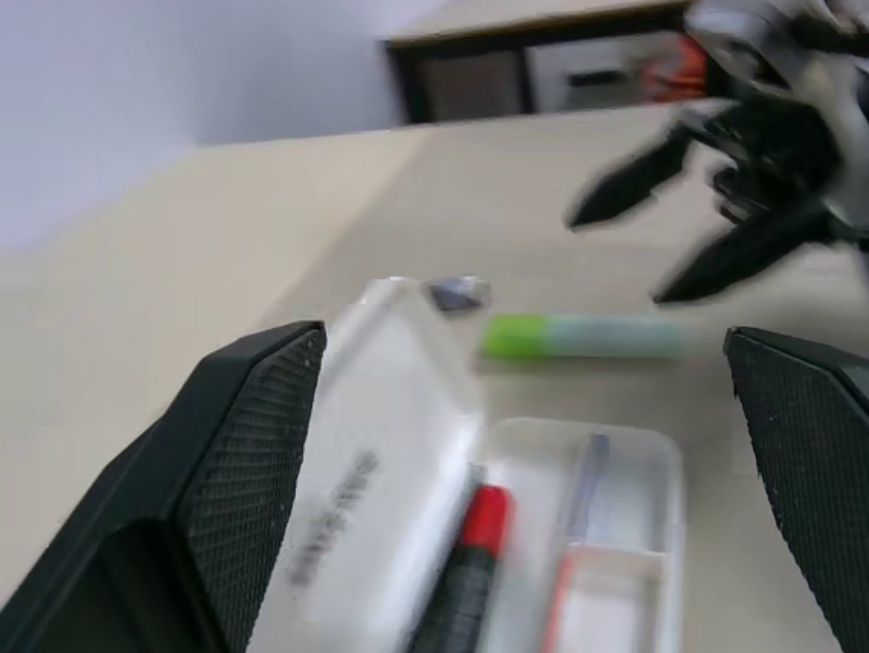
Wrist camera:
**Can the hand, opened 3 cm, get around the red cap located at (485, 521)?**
Yes

